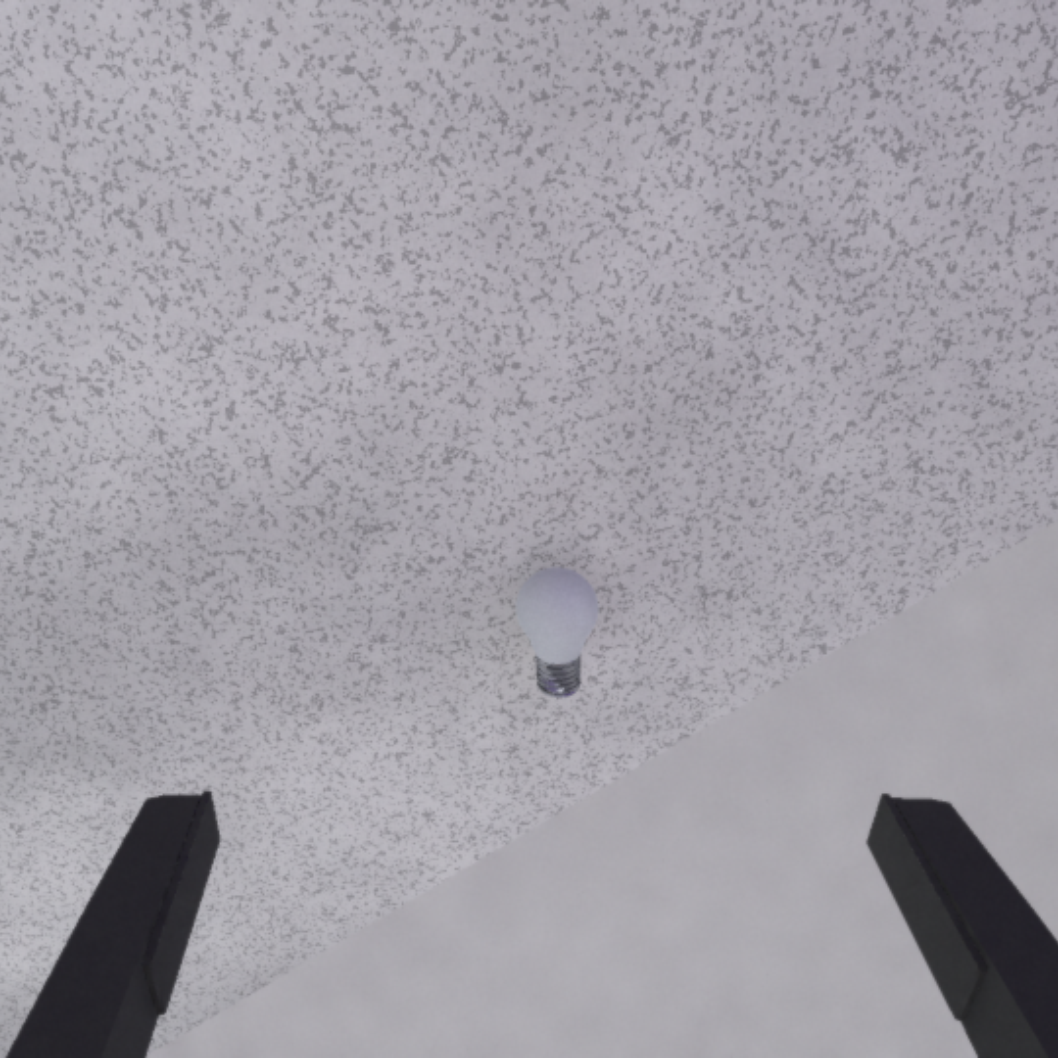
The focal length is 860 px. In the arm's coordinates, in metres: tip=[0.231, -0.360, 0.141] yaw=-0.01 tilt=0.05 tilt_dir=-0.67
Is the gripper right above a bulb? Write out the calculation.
Bulb: at (557, 625)
Where the gripper would land: (491, 459)
Error right in the image ≈ 0.014 m
Error up in the image ≈ -0.035 m
Image right, in the arm's axes = (cos(yaw), sin(yaw)) = (cos(-0.01), sin(-0.01)) = (1.000, -0.010)
Image up, in the arm's axes = (-sin(yaw), cos(yaw)) = (0.010, 1.000)
Move = error right · image right + error up · image up = 0.014 · (1.000, -0.010) + (-0.035) · (0.010, 1.000) = (0.014, -0.035) m
New position = tip + move = (0.231, -0.360) + (0.014, -0.035) = (0.245, -0.395) m
Distance to move = √(0.014² + (-0.035)²) = 0.038 m
Lined up (within 0.02 m)? 0.038 ≥ 0.02, so no
